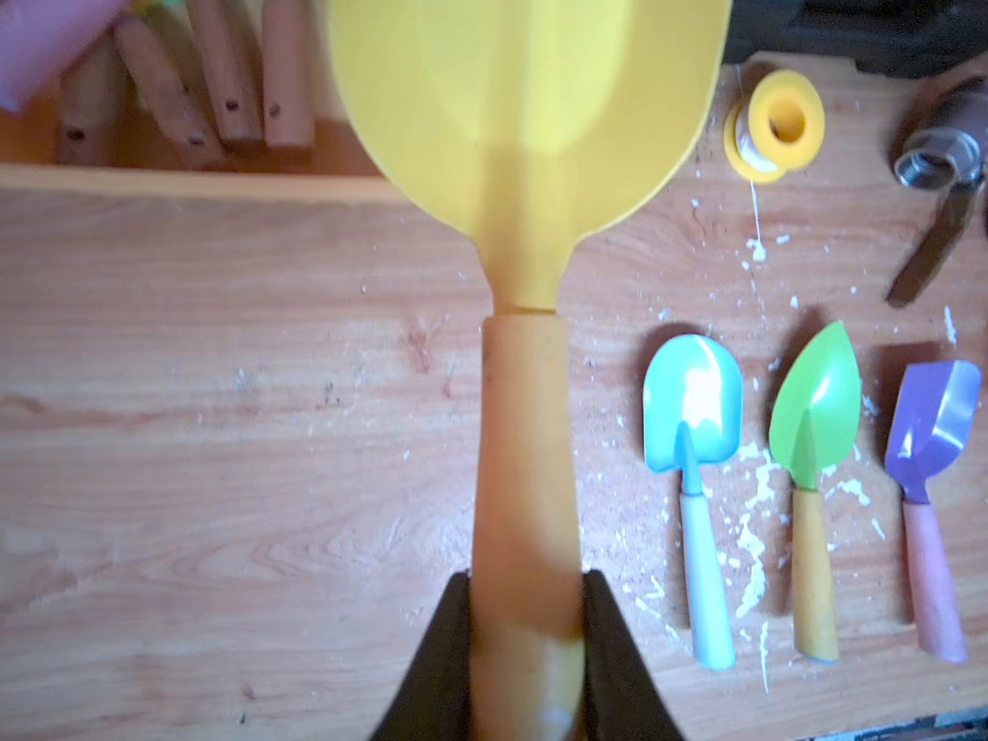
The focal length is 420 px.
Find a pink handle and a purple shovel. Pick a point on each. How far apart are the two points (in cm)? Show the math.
Pink handle: at (935, 603), depth ≈ 30.3 cm
Purple shovel: at (939, 387), depth ≈ 29.6 cm
Gap across the image ≈ 14.9 cm
Depth gap = 30.3 − 29.6 = 0.7 cm
Total distance = √(gap across the image² + depth gap²) = √(14.9² + 0.7²) = 14.9 cm
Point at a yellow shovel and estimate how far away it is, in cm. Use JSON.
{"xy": [527, 112], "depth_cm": 11.3}
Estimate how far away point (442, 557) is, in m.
0.266
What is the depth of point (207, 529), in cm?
24.4
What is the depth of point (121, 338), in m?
0.233
